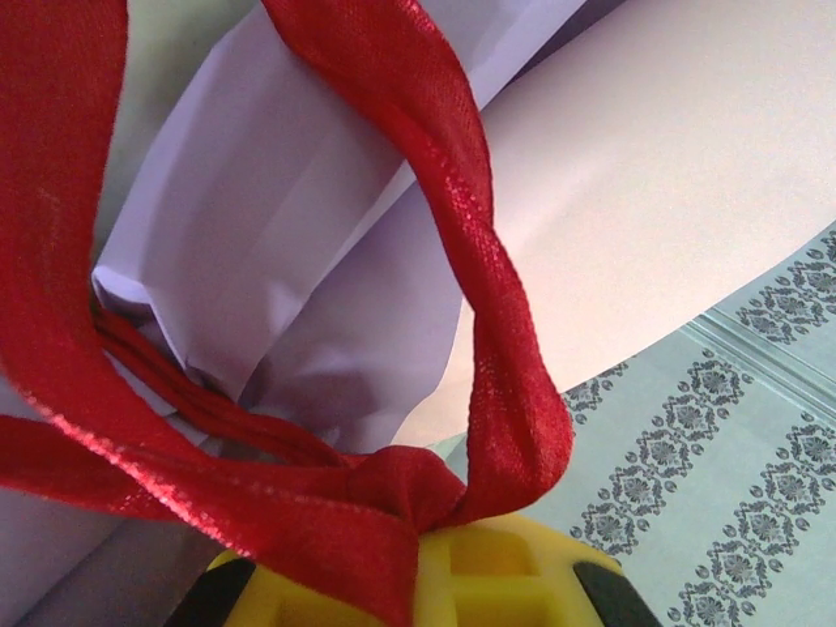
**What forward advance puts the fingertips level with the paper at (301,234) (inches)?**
approximately 0.6 inches

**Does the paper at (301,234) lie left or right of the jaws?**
left

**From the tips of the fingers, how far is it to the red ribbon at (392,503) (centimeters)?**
approximately 2.2 centimeters

